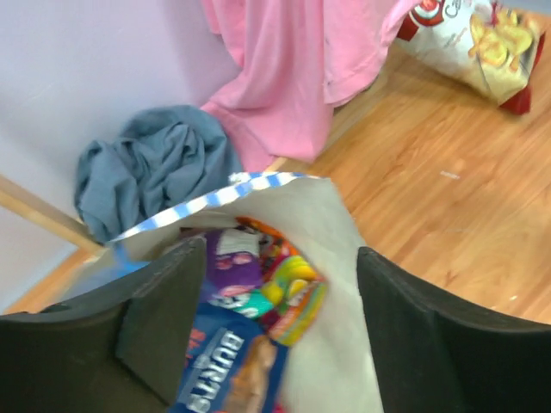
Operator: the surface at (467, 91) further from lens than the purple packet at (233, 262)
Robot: yep
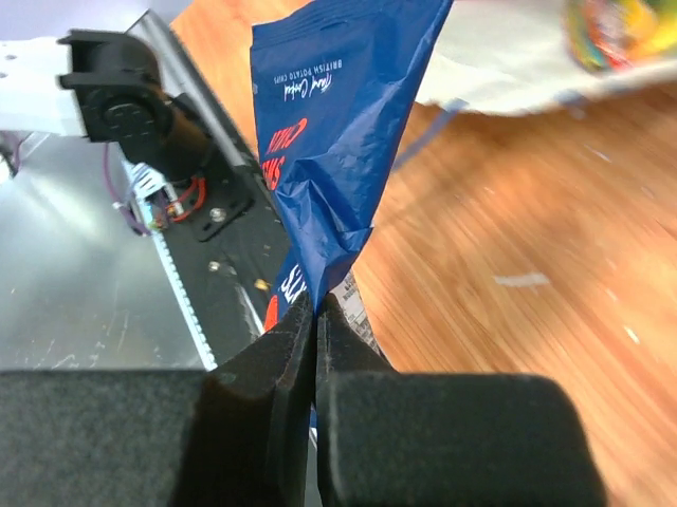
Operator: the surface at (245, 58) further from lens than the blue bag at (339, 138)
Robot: yep
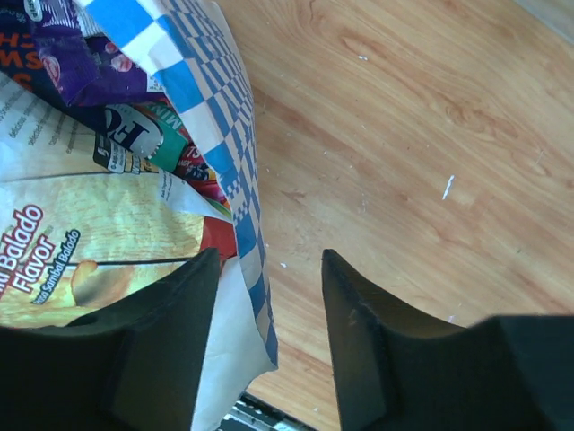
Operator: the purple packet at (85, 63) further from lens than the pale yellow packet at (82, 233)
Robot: yep
